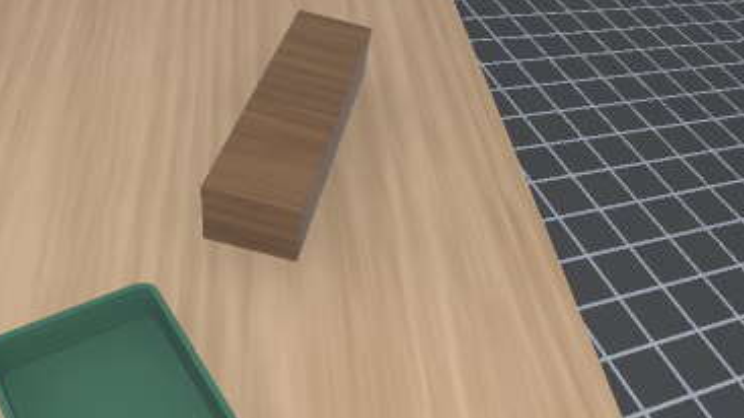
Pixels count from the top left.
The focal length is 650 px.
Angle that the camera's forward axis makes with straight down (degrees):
46 deg
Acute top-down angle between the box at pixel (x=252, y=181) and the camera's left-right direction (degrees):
79 deg
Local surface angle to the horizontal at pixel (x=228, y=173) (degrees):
0 deg
